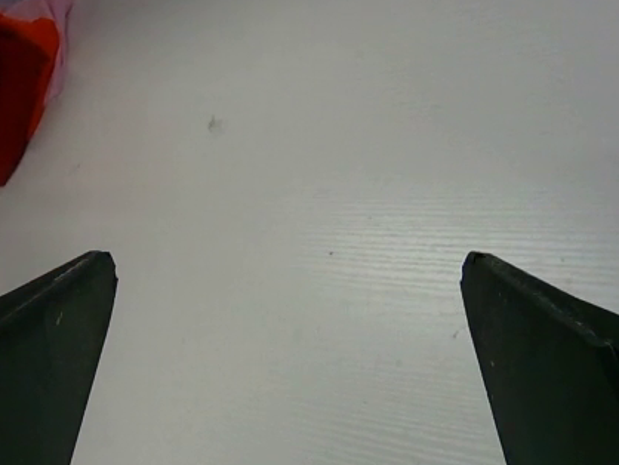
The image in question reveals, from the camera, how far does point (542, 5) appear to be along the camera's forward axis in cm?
34.2

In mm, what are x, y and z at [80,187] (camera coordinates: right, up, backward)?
(-231, 45, -576)

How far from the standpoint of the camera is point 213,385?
0.40m

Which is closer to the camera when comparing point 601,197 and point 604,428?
point 604,428

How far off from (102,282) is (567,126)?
264mm

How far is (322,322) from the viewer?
0.36 m

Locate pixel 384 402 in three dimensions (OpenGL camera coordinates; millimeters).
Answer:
(40, -91, -327)

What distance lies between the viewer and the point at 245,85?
476 mm

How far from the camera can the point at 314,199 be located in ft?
1.30

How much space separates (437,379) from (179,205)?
10.16 inches

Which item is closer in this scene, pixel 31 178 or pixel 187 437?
pixel 187 437

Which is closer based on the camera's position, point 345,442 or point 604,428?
point 604,428

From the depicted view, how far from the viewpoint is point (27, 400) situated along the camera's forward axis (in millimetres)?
103

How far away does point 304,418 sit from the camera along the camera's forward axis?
1.153ft

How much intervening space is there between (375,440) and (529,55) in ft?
0.77

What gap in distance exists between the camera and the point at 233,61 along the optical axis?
19.52 inches

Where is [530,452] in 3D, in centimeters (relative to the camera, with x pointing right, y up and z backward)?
(4.0, -4.0, -11.1)

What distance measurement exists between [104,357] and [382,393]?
0.822ft

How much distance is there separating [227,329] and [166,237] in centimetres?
11.0

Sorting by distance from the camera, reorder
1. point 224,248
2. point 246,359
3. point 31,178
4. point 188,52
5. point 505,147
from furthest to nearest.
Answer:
point 31,178 > point 188,52 > point 224,248 > point 246,359 > point 505,147

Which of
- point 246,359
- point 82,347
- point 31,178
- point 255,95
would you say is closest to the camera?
point 82,347

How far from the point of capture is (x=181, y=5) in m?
0.57

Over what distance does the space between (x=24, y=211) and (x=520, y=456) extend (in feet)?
2.06
